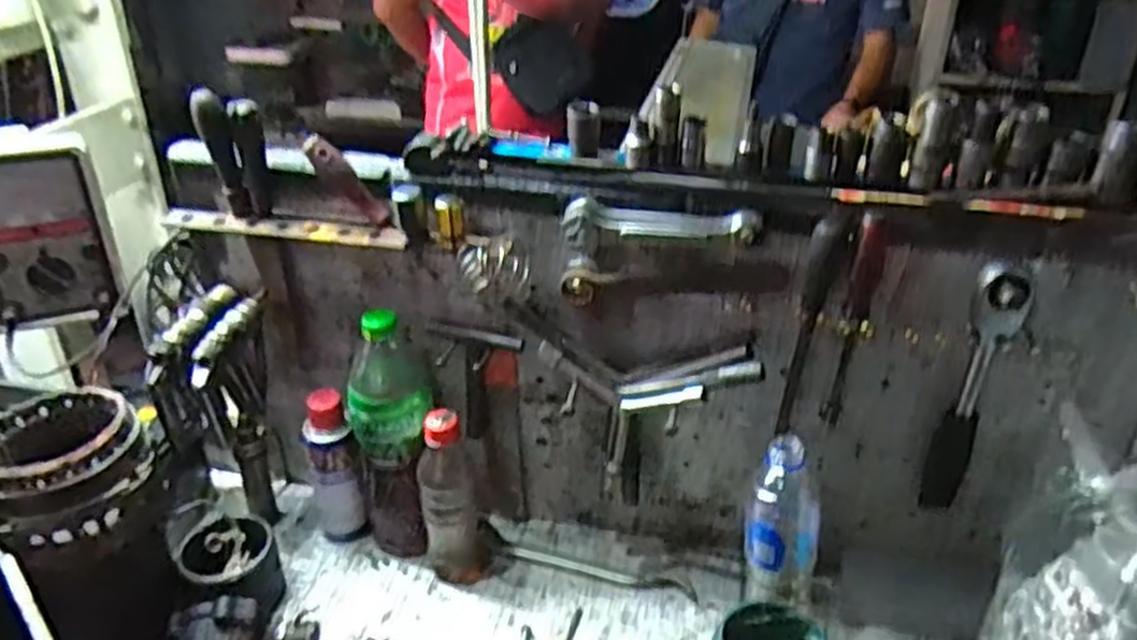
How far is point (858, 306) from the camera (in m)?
0.675
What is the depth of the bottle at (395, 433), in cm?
81.9
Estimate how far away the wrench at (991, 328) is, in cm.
69.7
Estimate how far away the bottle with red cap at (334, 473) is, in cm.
85.4
